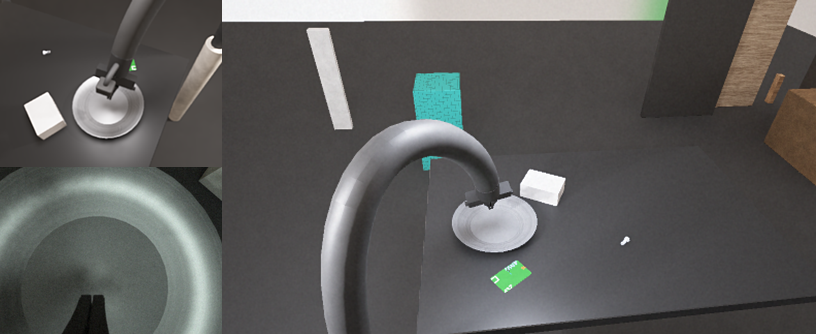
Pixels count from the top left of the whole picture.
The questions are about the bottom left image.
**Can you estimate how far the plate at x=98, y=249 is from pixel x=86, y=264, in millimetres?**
17 mm

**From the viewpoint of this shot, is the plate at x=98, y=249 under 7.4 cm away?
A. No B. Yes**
A.

